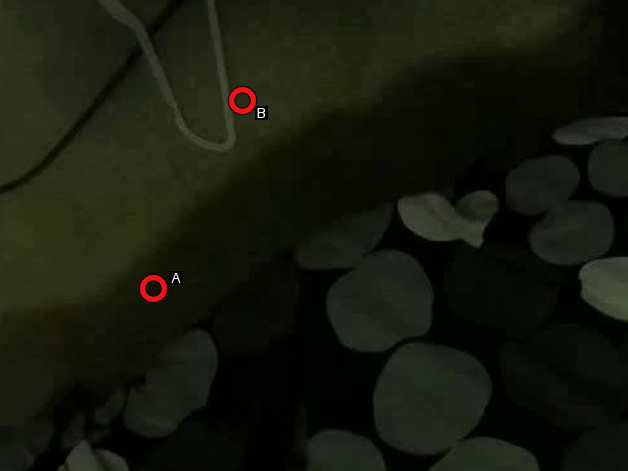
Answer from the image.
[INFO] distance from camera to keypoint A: 1203 millimetres
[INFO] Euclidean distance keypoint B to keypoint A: 260 millimetres
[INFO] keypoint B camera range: 1154 millimetres
